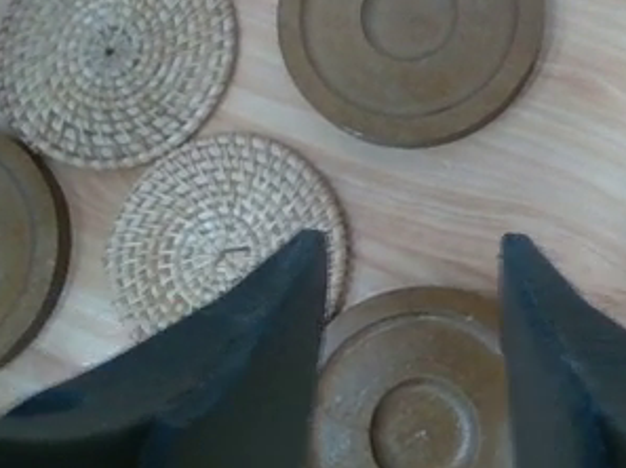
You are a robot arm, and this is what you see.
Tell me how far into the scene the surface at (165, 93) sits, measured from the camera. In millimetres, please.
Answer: 358 millimetres or so.
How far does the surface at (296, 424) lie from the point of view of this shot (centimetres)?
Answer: It's 12 centimetres away.
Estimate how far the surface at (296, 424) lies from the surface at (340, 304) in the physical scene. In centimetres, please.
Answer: Around 21 centimetres, point to point.
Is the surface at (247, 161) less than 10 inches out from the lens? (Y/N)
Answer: N
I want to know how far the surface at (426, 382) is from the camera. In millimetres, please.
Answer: It's 314 millimetres away.
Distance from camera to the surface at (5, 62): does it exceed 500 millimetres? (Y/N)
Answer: N
